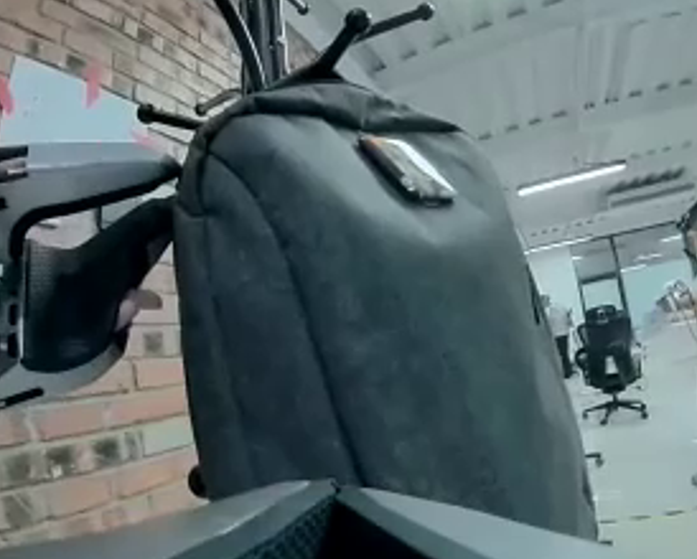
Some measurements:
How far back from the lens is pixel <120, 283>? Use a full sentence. The distance between the lens and pixel <120, 283> is 16.8 centimeters.
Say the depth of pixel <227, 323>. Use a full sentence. The depth of pixel <227, 323> is 15.8 centimeters.
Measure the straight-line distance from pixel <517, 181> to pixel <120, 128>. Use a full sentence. As the crow flies, pixel <517, 181> to pixel <120, 128> is 442.2 centimeters.
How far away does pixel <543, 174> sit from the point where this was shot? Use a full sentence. Pixel <543, 174> appears at a camera distance of 418.8 centimeters.
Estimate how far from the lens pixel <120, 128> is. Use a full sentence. Relative to the camera, pixel <120, 128> sits at a depth of 68.0 centimeters.
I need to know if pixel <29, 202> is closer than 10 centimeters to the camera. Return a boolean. False
